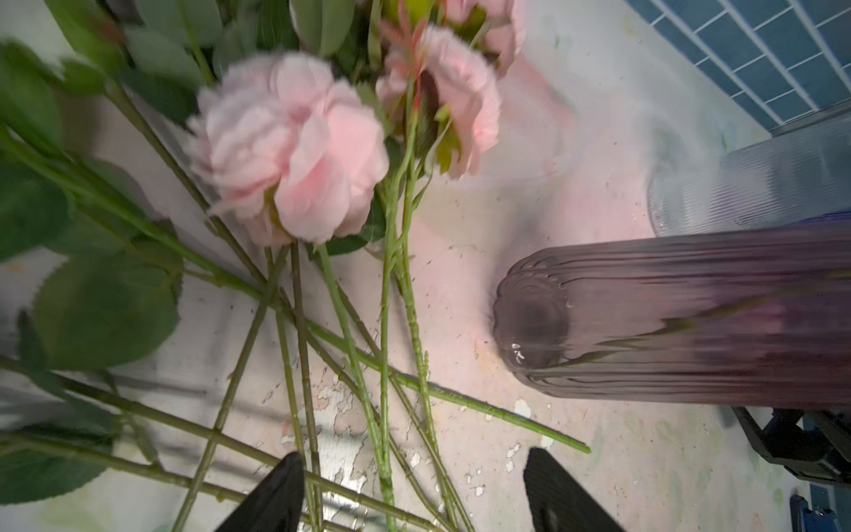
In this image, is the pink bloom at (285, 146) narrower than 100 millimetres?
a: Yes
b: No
a
